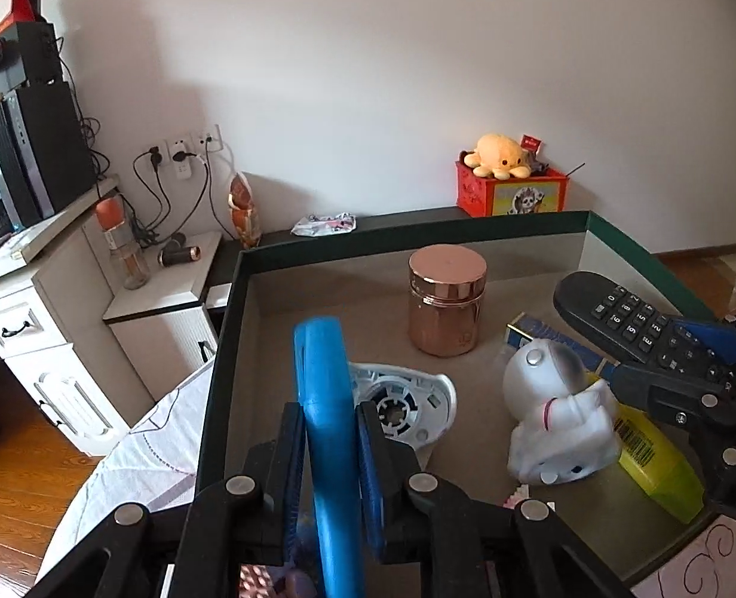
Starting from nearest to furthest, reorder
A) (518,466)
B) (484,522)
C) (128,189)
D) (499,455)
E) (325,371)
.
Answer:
(484,522) → (325,371) → (518,466) → (499,455) → (128,189)

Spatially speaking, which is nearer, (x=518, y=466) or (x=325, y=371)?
(x=325, y=371)

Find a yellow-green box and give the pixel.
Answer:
(655,457)

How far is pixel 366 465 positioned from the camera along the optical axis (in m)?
0.08

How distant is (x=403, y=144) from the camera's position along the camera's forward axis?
108.8 cm

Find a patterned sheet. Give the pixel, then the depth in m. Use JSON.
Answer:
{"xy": [141, 450], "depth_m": 0.167}

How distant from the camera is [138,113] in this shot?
2.789 ft

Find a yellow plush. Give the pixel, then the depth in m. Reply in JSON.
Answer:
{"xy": [504, 155], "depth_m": 0.952}

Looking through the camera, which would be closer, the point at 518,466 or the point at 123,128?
the point at 518,466

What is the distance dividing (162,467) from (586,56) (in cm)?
161.0

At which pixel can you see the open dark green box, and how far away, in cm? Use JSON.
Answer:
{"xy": [236, 284], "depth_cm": 20.4}

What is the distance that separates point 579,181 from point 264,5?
1.28 m

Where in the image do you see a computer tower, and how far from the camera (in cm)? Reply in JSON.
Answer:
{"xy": [33, 153], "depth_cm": 55.2}

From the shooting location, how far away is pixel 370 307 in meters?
0.26

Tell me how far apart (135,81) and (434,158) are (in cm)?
96.8

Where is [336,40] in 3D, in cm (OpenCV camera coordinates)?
(-6.5, -74.9, 87.3)

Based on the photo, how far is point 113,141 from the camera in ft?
2.85

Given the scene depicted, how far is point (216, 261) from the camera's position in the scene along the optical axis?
1010 millimetres

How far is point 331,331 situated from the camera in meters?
0.12

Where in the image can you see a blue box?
[541,330]

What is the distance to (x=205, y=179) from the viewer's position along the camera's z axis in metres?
1.00

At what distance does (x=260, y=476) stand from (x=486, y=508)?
54 millimetres

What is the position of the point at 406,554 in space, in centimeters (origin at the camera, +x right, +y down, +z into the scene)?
(1.0, 5.2, 6.2)
